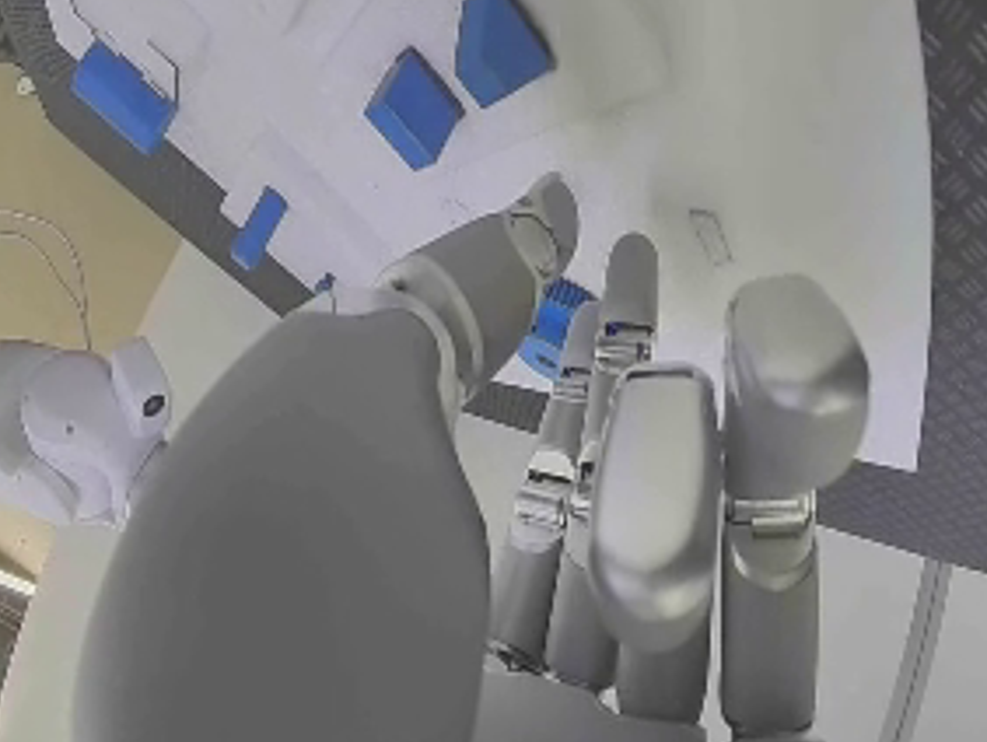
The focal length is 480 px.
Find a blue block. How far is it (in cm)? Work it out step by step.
Pixel: (502, 50)
Endpoints: (463, 3), (522, 86)
Size in the image = sqrt((522 - 463)**2 + (86 - 3)**2) = 102 px
Actual size ~ 1.9 cm
Depth = focal length * actual size / size in the image = 480 * 1.9 / 102 = 8.9 cm
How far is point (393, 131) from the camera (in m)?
0.120
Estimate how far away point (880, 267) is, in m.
0.095
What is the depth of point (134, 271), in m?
1.422
